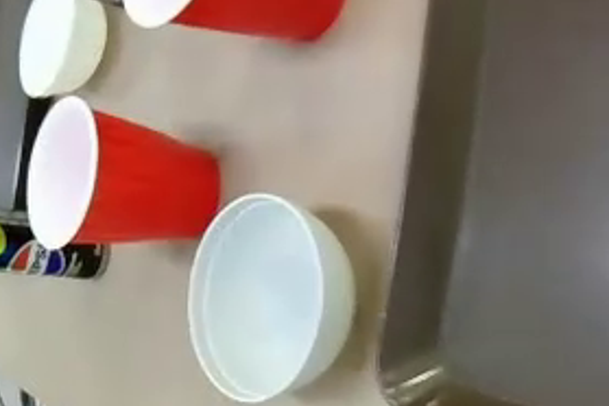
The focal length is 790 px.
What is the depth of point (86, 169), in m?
0.468
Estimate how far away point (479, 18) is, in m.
0.352
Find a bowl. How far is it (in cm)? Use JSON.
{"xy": [273, 278], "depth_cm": 47.4}
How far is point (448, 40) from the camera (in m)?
0.352
